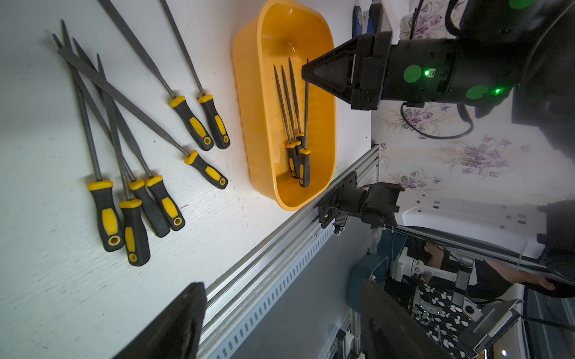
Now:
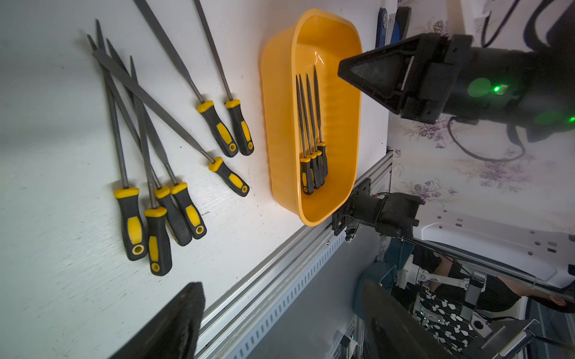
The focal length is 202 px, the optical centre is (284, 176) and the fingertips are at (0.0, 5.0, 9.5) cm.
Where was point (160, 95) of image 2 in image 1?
[130, 91]
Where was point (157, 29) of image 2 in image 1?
[123, 29]
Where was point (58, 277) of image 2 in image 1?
[34, 269]
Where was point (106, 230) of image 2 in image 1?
[82, 223]
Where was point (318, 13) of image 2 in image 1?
[281, 2]
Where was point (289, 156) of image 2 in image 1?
[264, 146]
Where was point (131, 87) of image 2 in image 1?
[99, 83]
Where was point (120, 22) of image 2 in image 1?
[87, 22]
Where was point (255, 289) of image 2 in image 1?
[241, 281]
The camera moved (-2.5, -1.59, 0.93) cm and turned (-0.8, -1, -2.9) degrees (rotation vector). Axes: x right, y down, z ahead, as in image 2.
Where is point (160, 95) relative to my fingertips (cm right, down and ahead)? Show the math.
In image 1: (130, 91)
Lens distortion: small
With the camera's turn undone = (130, 91) rotated by (0.8, 1, 2.9) degrees = (139, 81)
Shift in x = 139 - 160 = -21 px
Pixels from centre = 139 - 284 = -145 px
Depth = (focal length · move right - pixels from centre · move ahead) / shift = (202 · (-2.5) - (-145) · 0.93) / (-21) = (-505 - (-134.85)) / (-21) = -370.15 / (-21) = 17.6 cm
Right of the camera ≈ -10.8 cm
Down from the camera ≈ -6.7 cm
Offset = (right, down, depth) - fingertips = (-10.8, -6.7, 17.6) - (0.0, 5.0, 9.5) = (-10.8, -11.7, 8.1) cm
Between the fingers? no
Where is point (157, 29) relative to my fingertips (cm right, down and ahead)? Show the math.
In image 1: (123, 29)
Lens distortion: small
With the camera's turn undone = (123, 29) rotated by (0.8, 1, 2.9) degrees = (135, 19)
Shift in x = 135 - 157 = -22 px
Pixels from centre = 135 - 284 = -149 px
Depth = (focal length · move right - pixels from centre · move ahead) / shift = (202 · (-2.5) - (-149) · 0.93) / (-22) = (-505 - (-138.57)) / (-22) = -366.43 / (-22) = 16.7 cm
Right of the camera ≈ -10.6 cm
Down from the camera ≈ -11.5 cm
Offset = (right, down, depth) - fingertips = (-10.6, -11.5, 16.7) - (0.0, 5.0, 9.5) = (-10.6, -16.5, 7.2) cm
Between the fingers? no
